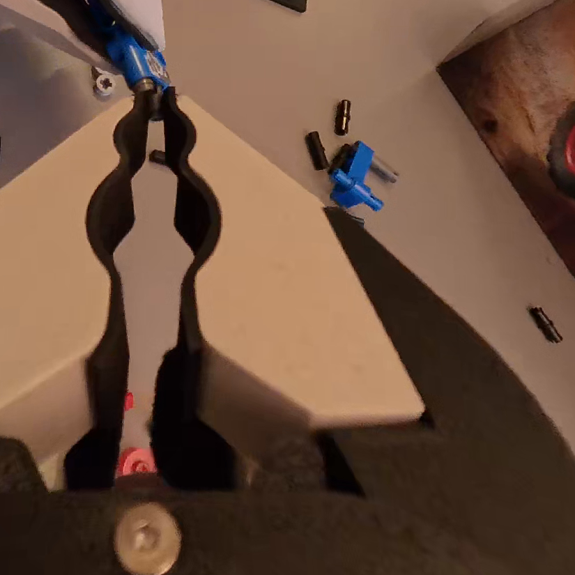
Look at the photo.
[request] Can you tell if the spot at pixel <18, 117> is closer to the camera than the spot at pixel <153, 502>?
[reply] No.
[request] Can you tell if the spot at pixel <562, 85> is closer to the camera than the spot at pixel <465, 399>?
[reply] No.
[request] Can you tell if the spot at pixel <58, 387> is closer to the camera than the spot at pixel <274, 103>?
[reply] Yes.
